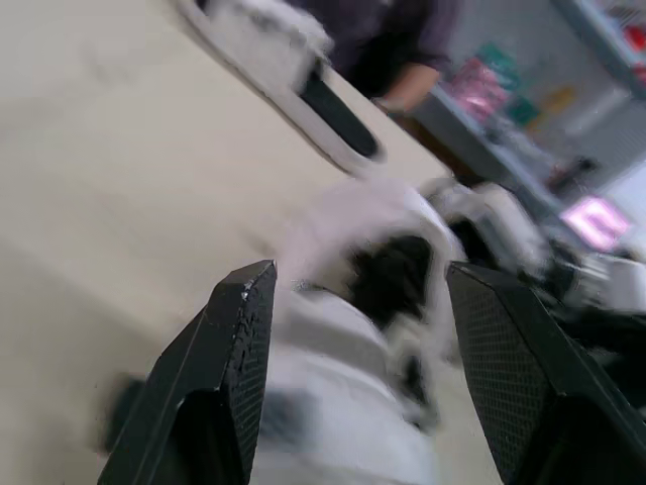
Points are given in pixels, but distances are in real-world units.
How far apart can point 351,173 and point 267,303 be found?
343 mm

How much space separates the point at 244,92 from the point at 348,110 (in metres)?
0.133

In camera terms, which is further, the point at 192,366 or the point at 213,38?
the point at 213,38

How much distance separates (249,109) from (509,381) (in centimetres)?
34.1

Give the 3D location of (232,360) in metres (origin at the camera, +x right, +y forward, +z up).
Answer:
(-0.015, 0.064, -0.019)

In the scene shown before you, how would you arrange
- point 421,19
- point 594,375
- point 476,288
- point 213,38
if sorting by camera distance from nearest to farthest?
point 594,375 → point 476,288 → point 213,38 → point 421,19

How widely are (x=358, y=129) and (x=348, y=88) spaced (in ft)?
0.904

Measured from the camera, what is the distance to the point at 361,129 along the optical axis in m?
0.446

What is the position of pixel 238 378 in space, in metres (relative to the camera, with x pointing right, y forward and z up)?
(-0.015, 0.066, -0.023)

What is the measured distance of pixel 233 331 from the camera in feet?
0.220

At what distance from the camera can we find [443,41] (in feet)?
2.833

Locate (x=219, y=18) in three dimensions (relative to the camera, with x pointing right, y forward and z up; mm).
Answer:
(-101, 373, 213)

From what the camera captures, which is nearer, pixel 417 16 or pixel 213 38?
pixel 213 38

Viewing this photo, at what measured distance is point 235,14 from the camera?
370 mm

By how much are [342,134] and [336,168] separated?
0.034 metres

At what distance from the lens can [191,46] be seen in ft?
1.171

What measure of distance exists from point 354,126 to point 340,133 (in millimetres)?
42

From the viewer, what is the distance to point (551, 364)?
2.39 inches

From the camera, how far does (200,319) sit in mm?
71

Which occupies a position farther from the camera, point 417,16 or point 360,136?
point 417,16

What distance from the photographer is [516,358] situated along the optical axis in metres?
0.068

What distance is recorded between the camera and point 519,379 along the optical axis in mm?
66

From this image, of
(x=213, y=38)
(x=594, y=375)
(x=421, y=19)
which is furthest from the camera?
(x=421, y=19)
